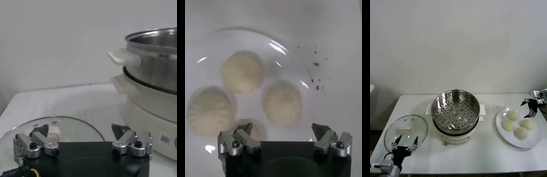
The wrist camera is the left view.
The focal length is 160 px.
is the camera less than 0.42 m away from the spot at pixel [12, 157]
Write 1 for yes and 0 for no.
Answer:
1
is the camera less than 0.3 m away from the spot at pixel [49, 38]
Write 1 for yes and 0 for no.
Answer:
0
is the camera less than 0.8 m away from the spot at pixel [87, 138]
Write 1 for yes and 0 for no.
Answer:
1
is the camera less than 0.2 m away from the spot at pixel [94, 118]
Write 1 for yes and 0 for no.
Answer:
0
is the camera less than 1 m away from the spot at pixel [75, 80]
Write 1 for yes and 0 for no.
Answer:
1
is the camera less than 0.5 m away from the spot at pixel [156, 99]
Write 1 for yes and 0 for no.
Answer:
1
